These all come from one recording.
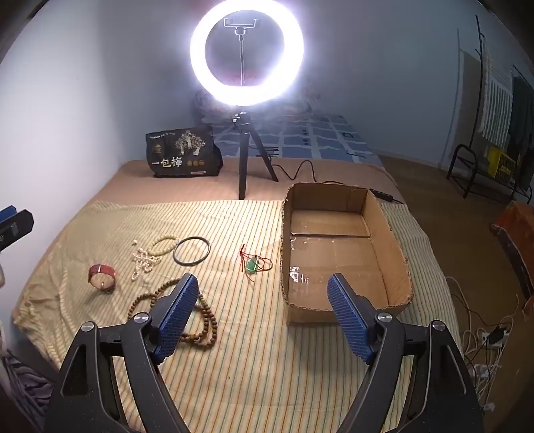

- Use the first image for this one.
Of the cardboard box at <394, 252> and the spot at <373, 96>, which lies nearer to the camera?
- The cardboard box at <394, 252>
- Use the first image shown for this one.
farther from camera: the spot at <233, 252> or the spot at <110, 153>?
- The spot at <110, 153>
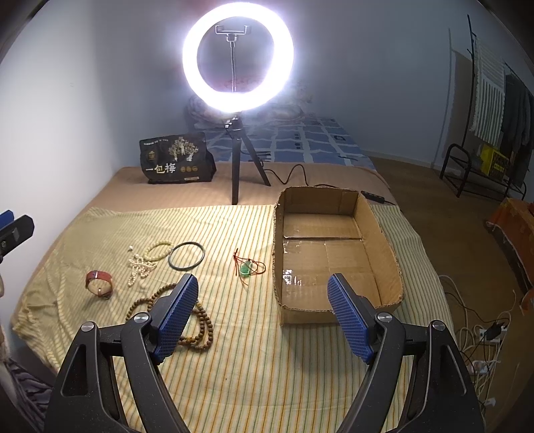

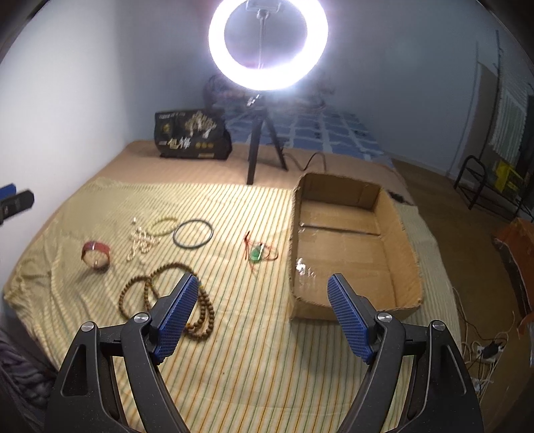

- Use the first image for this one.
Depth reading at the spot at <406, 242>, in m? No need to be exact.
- 0.34 m
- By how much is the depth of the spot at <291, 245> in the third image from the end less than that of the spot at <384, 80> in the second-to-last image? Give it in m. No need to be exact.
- 0.81 m
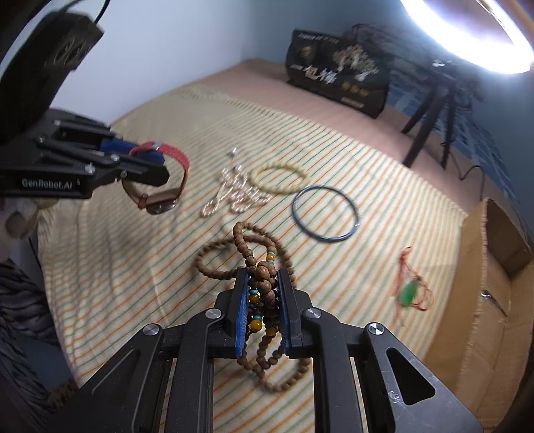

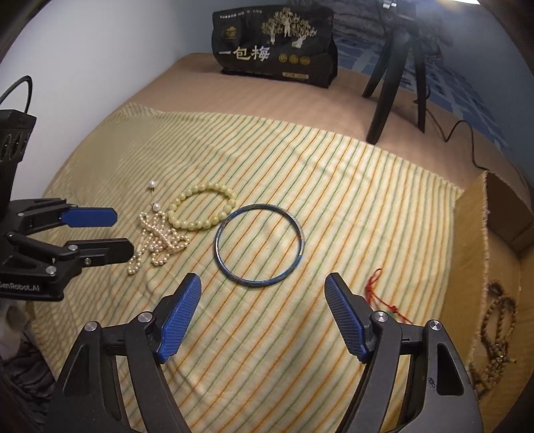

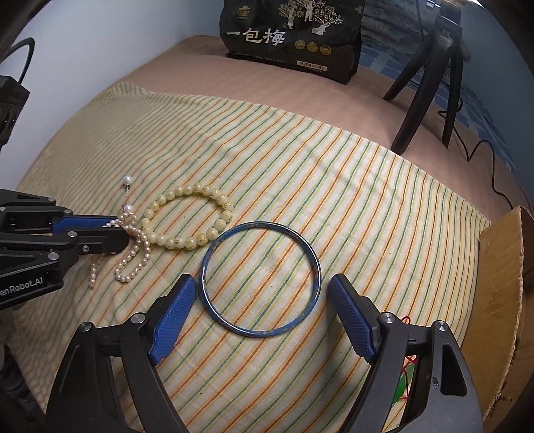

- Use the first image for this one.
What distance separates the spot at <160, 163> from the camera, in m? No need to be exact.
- 0.56 m
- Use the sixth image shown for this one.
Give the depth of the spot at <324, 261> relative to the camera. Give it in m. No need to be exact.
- 0.12 m
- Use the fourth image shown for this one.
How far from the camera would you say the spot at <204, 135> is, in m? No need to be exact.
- 0.28 m
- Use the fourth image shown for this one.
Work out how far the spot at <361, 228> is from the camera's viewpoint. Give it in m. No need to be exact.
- 0.19 m
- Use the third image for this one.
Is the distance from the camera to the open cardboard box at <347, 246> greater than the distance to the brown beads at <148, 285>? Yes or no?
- Yes
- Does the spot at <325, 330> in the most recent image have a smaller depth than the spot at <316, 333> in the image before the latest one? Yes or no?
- Yes
